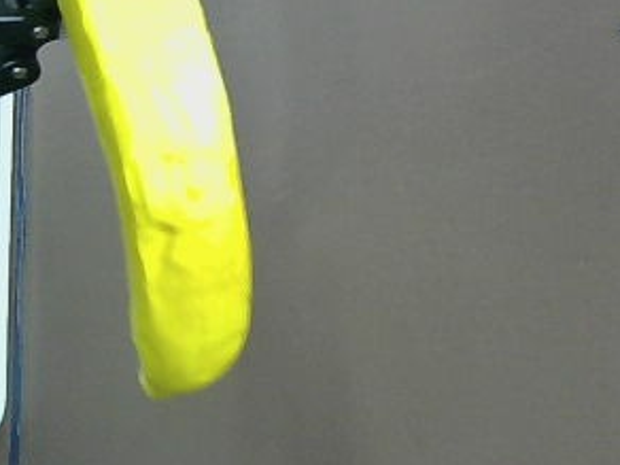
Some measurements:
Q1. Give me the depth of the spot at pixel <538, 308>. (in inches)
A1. 16.5in

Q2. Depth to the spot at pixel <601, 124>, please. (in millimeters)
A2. 404mm

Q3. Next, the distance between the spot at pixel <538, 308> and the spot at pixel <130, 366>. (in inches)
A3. 9.9in

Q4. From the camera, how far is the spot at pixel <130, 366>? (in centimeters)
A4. 56.7cm

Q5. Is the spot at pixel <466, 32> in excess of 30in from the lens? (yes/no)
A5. no

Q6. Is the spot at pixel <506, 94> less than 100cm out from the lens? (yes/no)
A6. yes

